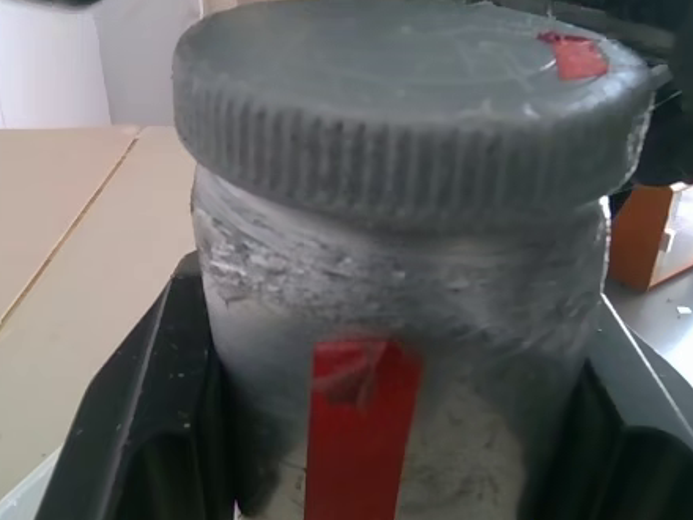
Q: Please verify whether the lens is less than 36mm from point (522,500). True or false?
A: False
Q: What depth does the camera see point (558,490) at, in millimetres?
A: 73
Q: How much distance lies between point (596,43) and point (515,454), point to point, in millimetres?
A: 44
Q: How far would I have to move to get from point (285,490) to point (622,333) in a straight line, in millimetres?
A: 42
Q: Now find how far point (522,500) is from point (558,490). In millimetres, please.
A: 5
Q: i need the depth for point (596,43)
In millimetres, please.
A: 66
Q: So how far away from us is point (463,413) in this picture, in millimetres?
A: 61
